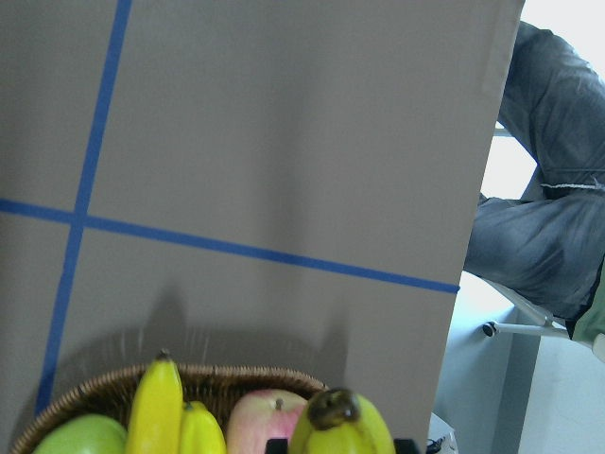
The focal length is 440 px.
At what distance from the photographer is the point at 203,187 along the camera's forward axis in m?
0.373

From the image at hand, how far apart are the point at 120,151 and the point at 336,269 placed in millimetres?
219

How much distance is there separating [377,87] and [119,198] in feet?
0.850

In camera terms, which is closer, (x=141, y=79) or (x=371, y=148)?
(x=141, y=79)

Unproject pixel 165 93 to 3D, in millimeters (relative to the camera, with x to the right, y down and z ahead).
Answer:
(-113, -109, 359)

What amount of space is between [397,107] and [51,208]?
323 millimetres

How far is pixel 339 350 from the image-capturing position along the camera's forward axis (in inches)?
16.96

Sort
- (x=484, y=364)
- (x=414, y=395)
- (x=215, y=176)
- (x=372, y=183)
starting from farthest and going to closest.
(x=484, y=364) → (x=414, y=395) → (x=372, y=183) → (x=215, y=176)

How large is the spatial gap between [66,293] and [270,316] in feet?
0.560

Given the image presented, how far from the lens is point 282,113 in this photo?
1.299 feet

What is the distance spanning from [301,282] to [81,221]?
19.5 cm

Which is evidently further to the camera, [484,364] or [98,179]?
[484,364]

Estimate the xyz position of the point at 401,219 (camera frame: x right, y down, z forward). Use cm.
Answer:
(10.0, -0.6, 44.2)

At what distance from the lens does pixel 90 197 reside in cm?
34.2

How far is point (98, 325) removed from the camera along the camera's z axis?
0.350 meters

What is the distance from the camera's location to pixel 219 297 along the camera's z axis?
0.386m

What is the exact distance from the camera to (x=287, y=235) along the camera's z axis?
0.405m

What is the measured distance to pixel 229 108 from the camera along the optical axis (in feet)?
1.242

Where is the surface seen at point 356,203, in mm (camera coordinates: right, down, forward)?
(53, -21, 426)

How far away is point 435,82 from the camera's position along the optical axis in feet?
1.473

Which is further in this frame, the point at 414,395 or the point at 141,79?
the point at 414,395

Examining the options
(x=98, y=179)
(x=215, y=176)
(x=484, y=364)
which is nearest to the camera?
(x=98, y=179)

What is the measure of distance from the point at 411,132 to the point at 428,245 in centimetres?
11.7
